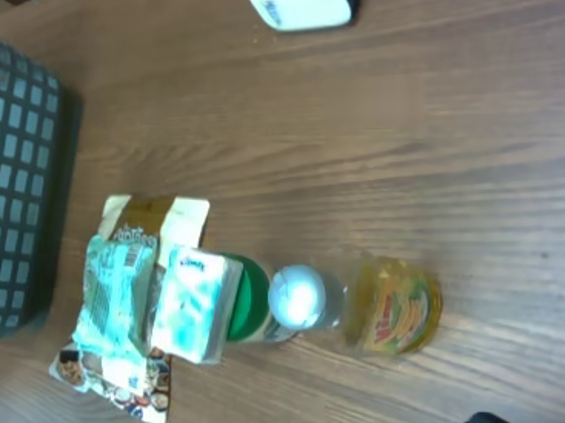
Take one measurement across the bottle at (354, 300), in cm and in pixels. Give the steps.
True size ≈ 5.4 cm
Edge pixels: (343, 350), (366, 253)
Size in the image = sqrt((366 - 343)^2 + (350 - 253)^2) = 100 px
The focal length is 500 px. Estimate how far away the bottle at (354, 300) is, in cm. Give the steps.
Distance = focal length * true size / size in the image = 500 * 5.4 / 100 = 27.0 cm
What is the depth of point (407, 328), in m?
0.31
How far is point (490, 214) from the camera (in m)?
0.34
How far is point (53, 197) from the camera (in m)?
0.64
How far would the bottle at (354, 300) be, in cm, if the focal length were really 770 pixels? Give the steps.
Distance = focal length * true size / size in the image = 770 * 5.4 / 100 = 41.6 cm
